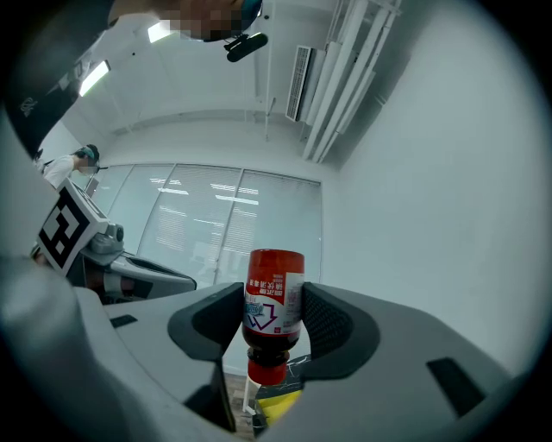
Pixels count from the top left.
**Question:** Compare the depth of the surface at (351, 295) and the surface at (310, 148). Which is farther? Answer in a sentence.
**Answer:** The surface at (310, 148) is the farther one.

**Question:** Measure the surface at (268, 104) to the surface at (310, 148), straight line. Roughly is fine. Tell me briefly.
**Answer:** About 3 feet apart.

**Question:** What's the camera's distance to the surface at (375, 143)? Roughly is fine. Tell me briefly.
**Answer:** Estimated at 3 feet.

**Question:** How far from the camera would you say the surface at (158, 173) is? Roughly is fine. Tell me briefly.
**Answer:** About 5 feet from the camera.

